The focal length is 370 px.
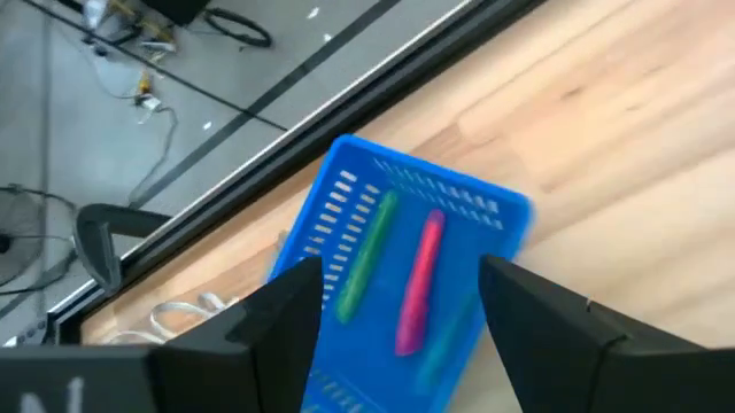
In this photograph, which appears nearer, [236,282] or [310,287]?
[310,287]

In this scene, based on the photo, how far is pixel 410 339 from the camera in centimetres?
21.4

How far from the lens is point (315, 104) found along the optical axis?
1497 millimetres

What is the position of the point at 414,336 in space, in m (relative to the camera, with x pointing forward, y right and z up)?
(0.214, 0.025, -0.073)

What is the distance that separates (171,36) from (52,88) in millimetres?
1389

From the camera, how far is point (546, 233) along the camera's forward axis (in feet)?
0.662

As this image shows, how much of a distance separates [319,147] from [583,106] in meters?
0.175

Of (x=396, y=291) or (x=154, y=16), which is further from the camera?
(x=154, y=16)

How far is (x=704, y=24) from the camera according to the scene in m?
0.190

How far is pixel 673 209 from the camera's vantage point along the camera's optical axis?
178 millimetres

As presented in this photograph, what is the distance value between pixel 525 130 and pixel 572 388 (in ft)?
0.596

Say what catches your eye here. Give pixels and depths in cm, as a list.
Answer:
- blue basket (504, 212): 17.5 cm

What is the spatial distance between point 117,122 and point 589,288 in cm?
266.6

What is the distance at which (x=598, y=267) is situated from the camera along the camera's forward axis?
0.187 metres

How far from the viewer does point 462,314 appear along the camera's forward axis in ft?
0.685

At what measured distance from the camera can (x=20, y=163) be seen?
2755mm

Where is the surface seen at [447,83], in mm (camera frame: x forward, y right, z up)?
(252, 52, 86)

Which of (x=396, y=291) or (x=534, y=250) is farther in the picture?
(x=396, y=291)
